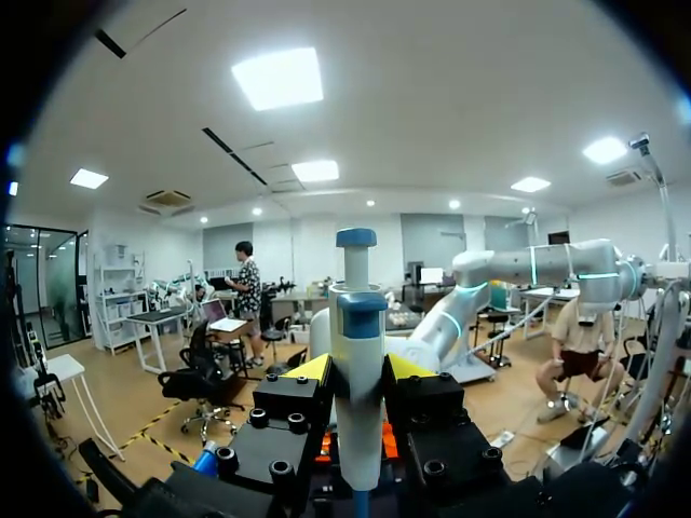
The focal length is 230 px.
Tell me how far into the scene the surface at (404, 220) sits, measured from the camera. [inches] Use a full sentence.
The z-distance from the camera to the surface at (404, 220) is 213.4in.
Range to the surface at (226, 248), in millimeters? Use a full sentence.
The surface at (226, 248) sits 5155mm from the camera.
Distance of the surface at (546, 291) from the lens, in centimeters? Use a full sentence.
In camera coordinates, the surface at (546, 291) has a depth of 255.3cm.
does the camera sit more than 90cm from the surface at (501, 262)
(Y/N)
N
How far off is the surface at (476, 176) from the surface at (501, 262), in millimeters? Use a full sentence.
A string stretched from the surface at (501, 262) to the surface at (476, 176) would measure 3427mm.
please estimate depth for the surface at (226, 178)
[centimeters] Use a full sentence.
Looking through the camera, the surface at (226, 178) is about 272.9cm away.
